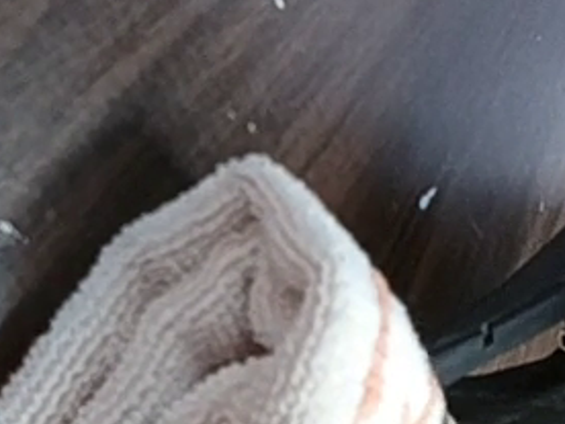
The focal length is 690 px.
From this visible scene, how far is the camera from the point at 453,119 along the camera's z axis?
0.552 feet

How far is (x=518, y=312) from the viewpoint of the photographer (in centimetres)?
13.7

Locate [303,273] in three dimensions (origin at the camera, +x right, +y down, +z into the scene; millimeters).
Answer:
(2, 7, 79)

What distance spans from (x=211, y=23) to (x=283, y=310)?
0.05 meters

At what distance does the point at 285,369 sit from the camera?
74 mm

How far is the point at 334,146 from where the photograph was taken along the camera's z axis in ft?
0.42

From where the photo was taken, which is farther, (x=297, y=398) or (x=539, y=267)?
(x=539, y=267)

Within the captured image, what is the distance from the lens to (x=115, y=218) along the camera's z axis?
88 millimetres

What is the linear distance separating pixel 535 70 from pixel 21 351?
19.7cm

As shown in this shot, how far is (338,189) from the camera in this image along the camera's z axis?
0.423 ft

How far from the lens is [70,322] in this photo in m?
0.08

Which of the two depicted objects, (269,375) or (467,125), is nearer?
(269,375)

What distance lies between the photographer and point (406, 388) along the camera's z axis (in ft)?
0.31

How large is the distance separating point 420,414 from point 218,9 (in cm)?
7.0

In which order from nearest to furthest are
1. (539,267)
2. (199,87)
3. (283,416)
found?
(283,416) < (199,87) < (539,267)

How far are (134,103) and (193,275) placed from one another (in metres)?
0.02

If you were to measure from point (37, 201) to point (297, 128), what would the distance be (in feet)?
0.17

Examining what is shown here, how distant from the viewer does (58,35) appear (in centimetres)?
7.9

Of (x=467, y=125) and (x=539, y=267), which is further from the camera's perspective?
(x=467, y=125)

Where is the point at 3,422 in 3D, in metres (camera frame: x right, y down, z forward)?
(-0.031, 0.024, 0.071)

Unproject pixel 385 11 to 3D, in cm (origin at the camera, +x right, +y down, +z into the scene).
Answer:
(2.2, -4.2, 14.0)

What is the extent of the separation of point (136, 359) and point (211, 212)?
2.0 cm

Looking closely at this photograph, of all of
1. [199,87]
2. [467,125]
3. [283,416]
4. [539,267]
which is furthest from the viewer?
[467,125]
